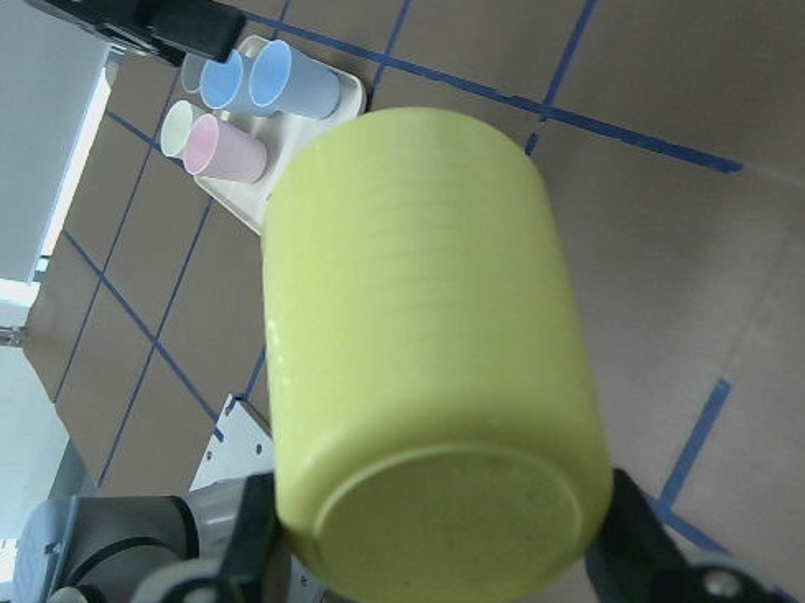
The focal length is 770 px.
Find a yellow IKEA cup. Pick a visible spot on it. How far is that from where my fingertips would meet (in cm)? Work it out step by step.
Where the fingertips would meet: pixel (436, 511), depth ≈ 16.0 cm
Yellow IKEA cup: pixel (445, 470), depth ≈ 12.2 cm
Forward = object depth - fingertip depth = 12.2 - 16.0 = -3.8 cm
Right of the fingertips ≈ -0.1 cm
Down from the fingertips ≈ -2.0 cm
Distance = √(forward² + right² + down²) = √((-3.8)² + (-0.1)² + (-2.0)²) = 4.3 cm
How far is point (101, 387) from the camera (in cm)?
118.4
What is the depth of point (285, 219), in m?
0.166
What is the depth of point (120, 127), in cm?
132.6
